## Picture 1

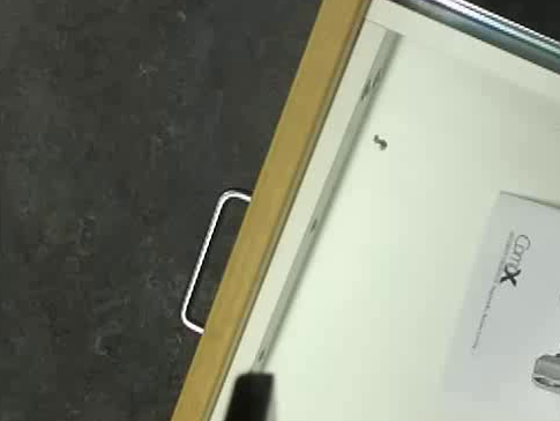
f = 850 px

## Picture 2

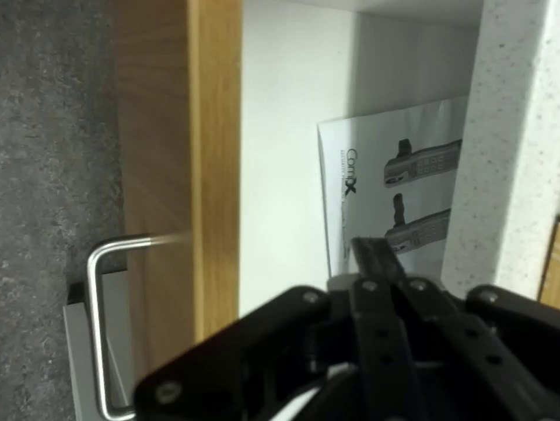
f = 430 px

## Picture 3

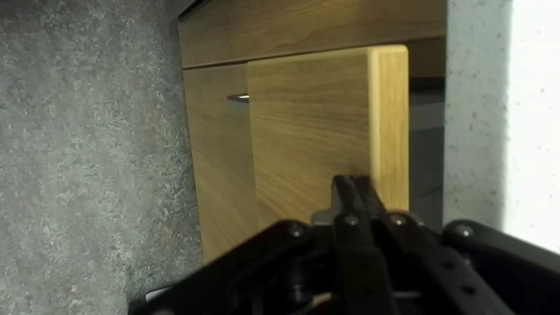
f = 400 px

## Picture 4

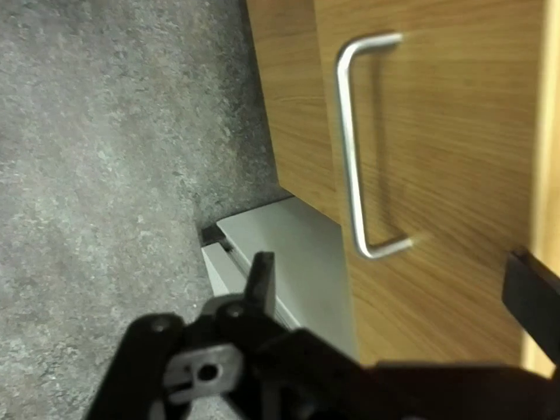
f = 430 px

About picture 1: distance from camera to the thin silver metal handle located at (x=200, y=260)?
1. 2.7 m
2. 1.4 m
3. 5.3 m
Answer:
2
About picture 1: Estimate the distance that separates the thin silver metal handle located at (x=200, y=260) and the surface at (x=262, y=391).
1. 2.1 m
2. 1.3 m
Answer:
2
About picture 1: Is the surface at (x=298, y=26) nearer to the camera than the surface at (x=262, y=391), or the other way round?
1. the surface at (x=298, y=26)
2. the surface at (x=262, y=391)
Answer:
2
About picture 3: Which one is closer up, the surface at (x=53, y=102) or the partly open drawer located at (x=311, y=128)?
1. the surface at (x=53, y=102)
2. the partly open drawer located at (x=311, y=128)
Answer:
2
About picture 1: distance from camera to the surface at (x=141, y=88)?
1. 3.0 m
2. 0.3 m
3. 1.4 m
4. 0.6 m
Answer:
3
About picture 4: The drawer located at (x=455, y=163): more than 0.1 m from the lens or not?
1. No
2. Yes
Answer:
2
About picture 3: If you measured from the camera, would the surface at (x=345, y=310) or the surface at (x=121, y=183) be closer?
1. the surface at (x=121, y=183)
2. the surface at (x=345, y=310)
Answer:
2
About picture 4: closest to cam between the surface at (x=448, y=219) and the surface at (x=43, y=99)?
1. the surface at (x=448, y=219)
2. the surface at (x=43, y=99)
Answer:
1
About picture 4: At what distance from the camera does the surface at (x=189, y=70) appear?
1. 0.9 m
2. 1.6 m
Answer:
1
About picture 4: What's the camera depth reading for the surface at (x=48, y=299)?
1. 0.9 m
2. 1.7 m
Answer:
1
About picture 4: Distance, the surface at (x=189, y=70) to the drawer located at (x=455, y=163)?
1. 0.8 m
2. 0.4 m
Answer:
1
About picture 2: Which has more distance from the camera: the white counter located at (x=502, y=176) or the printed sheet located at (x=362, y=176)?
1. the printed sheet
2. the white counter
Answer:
1
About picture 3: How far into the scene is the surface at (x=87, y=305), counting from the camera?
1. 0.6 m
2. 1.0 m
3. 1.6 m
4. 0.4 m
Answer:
2
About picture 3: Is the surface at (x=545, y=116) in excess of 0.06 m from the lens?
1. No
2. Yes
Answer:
2
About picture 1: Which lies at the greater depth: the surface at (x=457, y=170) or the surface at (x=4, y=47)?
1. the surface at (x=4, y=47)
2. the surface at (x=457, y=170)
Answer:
1
